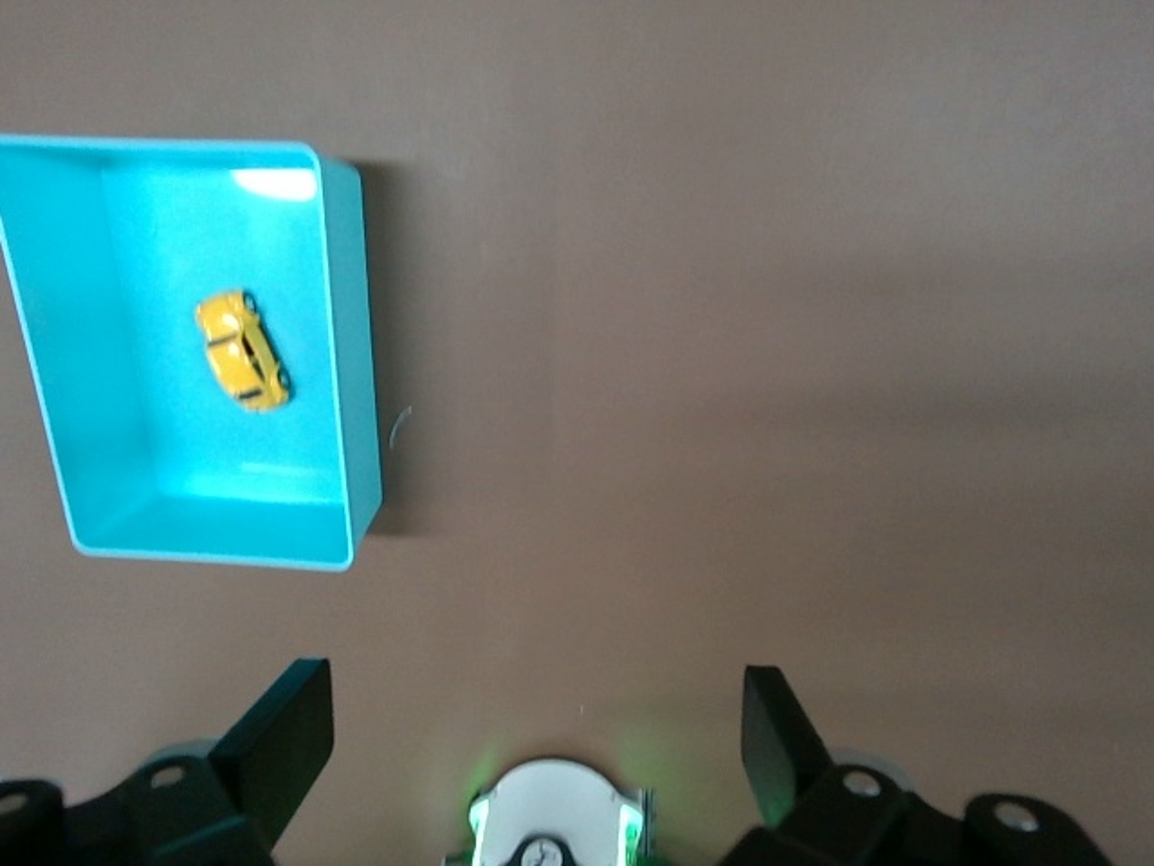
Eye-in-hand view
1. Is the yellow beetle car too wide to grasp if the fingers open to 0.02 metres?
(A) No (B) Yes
B
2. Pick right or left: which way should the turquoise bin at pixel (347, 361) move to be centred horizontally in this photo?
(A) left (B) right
B
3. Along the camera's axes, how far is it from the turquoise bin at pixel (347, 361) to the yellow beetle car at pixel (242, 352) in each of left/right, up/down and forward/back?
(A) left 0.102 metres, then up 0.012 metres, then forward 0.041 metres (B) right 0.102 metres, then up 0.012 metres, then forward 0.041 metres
A
